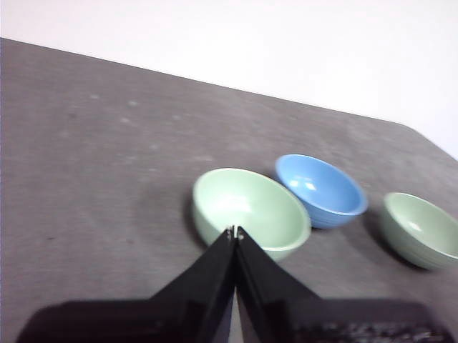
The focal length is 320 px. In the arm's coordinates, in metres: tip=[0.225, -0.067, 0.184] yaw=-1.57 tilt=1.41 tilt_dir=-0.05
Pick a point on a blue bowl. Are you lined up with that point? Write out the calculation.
Blue bowl: pixel (322, 190)
Where the gripper would land if lowered vertically: below the image
Gap right in the image ≈ 0.200 m
Gap up in the image ≈ 0.342 m
Image right, in the arm's axes = (cos(yaw), sin(yaw)) = (cos(-1.57), sin(-1.57)) = (0.001, -1.000)
Image up, in the arm's axes = (-sin(yaw), cos(yaw)) = (1.000, 0.001)
Move = gap right × image right + gap up × image up = 0.200 × (0.001, -1.000) + 0.342 × (1.000, 0.001) = (0.342, -0.200) m
Goal = tip + move = (0.225, -0.067) + (0.342, -0.200) = (0.567, -0.267) m
Length of the move = √(0.342² + (-0.200)²) = 0.396 m
Lined up (within 0.02 m)? 0.396 ≥ 0.02, so no
